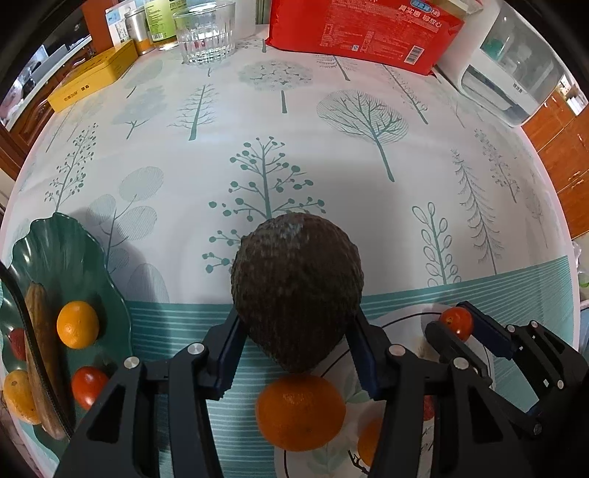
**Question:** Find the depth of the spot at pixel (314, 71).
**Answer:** 21.0 cm

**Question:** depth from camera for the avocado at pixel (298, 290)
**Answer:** 7.8 cm

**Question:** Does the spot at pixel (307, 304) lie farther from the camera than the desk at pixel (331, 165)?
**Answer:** no

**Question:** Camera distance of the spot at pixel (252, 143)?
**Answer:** 16.5 cm

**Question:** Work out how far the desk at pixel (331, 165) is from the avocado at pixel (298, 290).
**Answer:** 12.0 cm

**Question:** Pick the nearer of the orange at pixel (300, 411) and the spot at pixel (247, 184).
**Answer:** the orange at pixel (300, 411)

